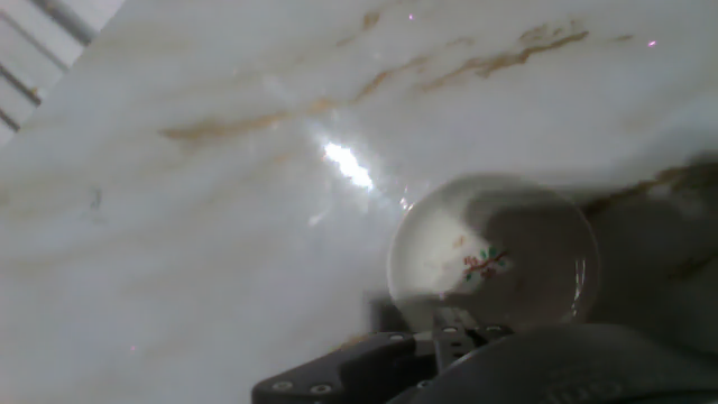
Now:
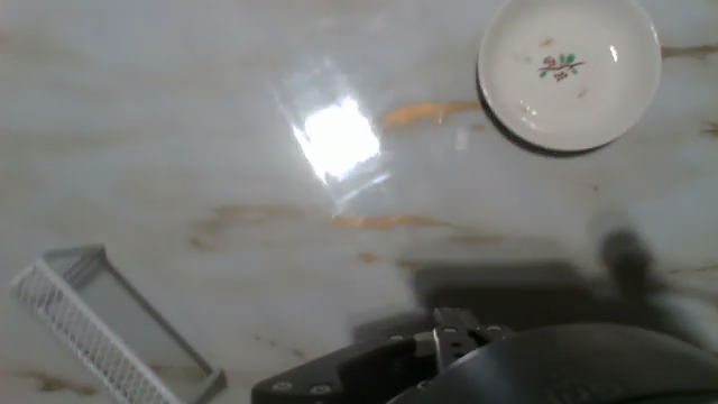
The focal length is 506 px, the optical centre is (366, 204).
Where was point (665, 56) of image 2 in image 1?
[591, 213]
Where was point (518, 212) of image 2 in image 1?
out of view
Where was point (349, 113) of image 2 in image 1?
hidden
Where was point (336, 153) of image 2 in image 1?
out of view
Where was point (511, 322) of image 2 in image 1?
out of view
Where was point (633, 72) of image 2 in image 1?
[566, 245]
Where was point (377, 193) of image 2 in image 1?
out of view
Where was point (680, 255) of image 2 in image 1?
out of view
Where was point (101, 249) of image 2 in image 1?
out of view
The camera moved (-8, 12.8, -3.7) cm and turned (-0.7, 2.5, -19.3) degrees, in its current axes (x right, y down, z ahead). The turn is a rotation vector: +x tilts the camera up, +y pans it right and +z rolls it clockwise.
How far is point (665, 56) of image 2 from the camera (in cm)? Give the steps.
Same point in image 1: (591, 213)
Lens distortion: small
With the camera's turn undone = (591, 213) rotated by (0.7, -2.5, 19.3) degrees = (551, 276)
Shift in y = 276 − 56 = 220 px
Pixels from centre = 276 − 204 = 72 px
Depth = (focal length × move down − pixels from centre × move ahead) ÷ shift = (506 × 12.8 − 72 × (-3.7)) ÷ 220 = (6476.8 − (-266.4)) ÷ 220 = 6743.2 ÷ 220 = 30.7 cm
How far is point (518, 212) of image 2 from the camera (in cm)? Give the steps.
Same point in image 1: out of view, so can't triangulate
Depth by eye ≈ 31.2 cm
